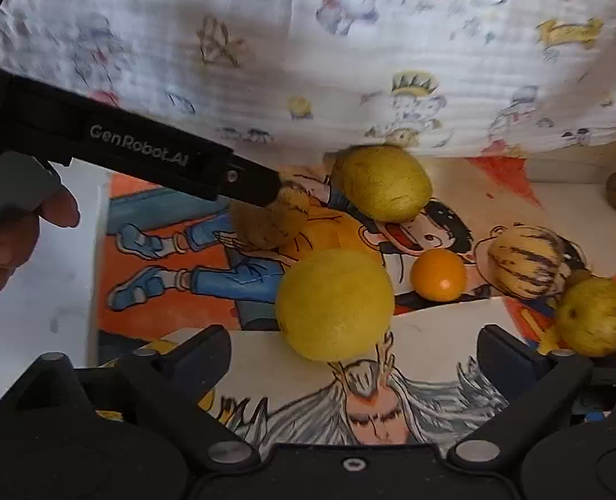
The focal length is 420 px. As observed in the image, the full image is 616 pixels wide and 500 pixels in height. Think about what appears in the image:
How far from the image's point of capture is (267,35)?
0.22 m

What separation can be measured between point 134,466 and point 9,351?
19.7 centimetres

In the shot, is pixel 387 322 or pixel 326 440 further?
pixel 387 322

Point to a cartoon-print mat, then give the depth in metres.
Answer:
[169,246], 0.252 metres

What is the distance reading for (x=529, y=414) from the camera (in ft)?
0.21

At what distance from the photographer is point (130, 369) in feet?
0.27

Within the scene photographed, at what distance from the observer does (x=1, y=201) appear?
4.57 inches

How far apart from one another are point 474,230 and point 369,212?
0.09 metres

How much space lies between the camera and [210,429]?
0.07m

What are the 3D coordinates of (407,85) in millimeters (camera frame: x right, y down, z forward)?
(64, -107, 256)

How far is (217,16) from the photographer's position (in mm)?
212

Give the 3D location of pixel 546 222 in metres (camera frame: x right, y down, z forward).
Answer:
(0.217, -0.024, 0.342)

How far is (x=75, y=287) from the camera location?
0.730ft

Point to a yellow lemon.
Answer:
(336, 305)

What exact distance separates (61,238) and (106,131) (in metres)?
0.17

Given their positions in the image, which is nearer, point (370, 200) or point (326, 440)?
point (326, 440)

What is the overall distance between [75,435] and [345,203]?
274mm

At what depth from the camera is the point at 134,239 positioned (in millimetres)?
251

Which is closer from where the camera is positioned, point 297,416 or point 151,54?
point 297,416
